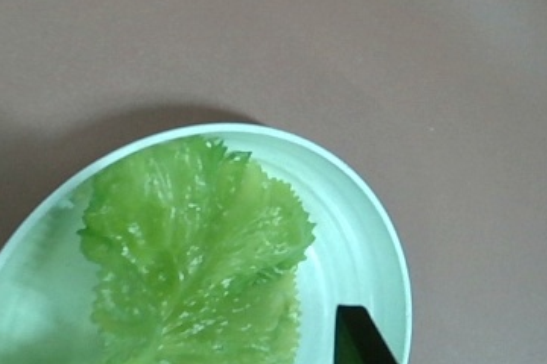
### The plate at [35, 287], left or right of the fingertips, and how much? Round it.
Left by 2 in

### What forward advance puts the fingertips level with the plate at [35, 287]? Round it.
About 2 in

